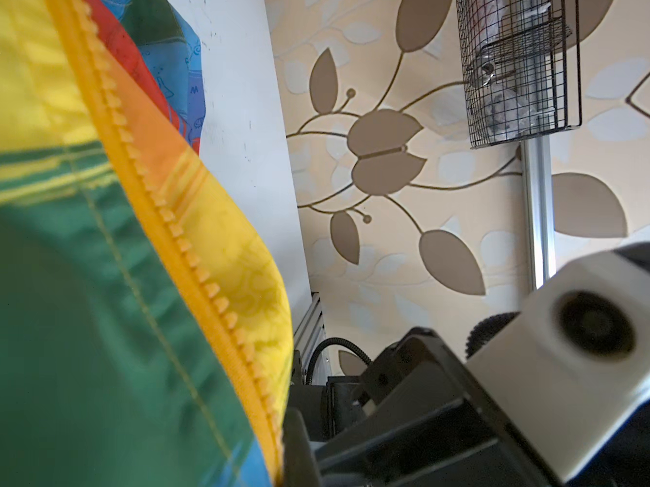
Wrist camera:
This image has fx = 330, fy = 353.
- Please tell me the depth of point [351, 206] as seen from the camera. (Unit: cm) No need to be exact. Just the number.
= 69
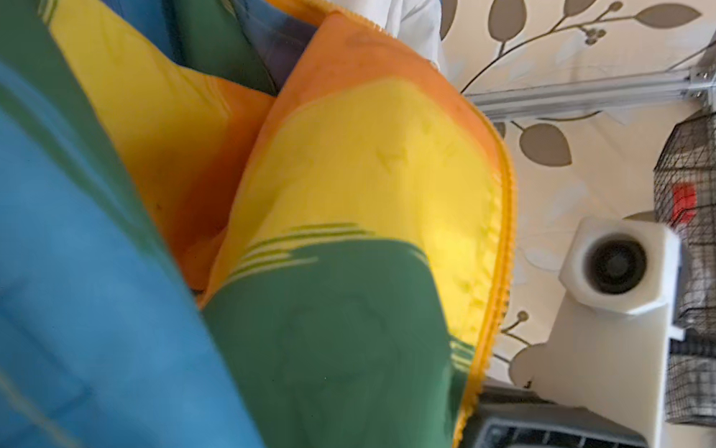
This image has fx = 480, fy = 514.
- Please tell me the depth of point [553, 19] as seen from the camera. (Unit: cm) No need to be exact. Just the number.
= 76
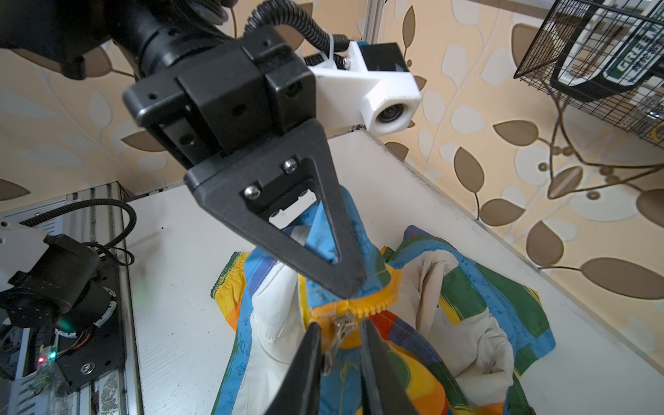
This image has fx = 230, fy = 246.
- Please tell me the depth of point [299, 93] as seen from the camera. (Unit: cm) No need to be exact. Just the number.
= 11
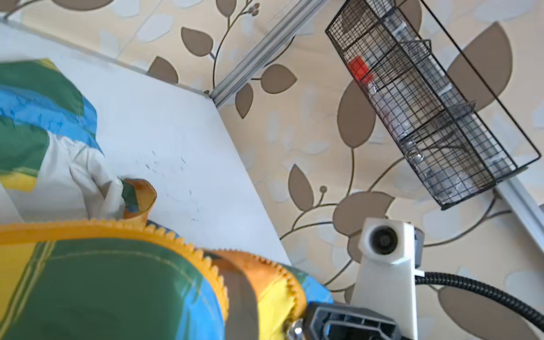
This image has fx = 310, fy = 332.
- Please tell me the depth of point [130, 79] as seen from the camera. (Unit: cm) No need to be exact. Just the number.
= 58
